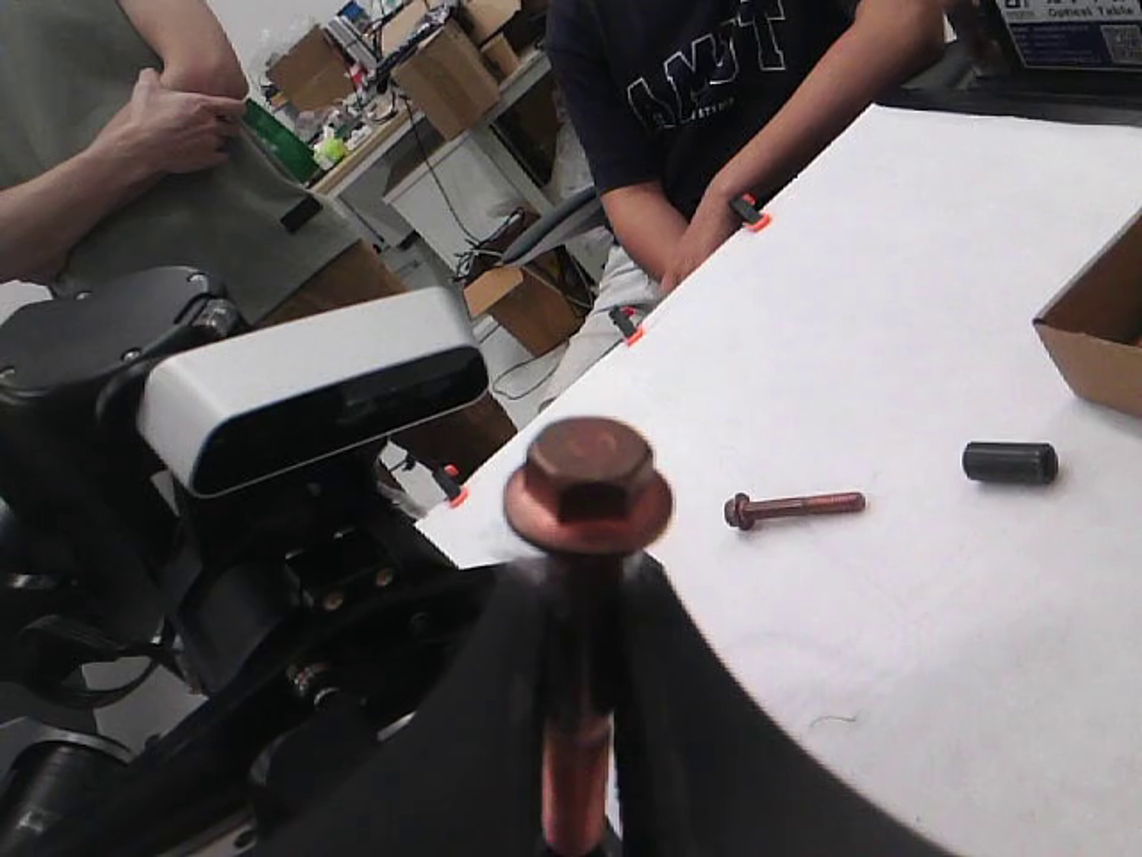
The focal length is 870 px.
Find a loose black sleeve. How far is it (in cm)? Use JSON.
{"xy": [1012, 461], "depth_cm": 36.0}
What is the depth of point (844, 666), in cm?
35.9
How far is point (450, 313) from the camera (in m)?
0.173
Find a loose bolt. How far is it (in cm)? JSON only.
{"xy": [794, 509], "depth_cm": 42.4}
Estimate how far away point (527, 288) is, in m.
1.823
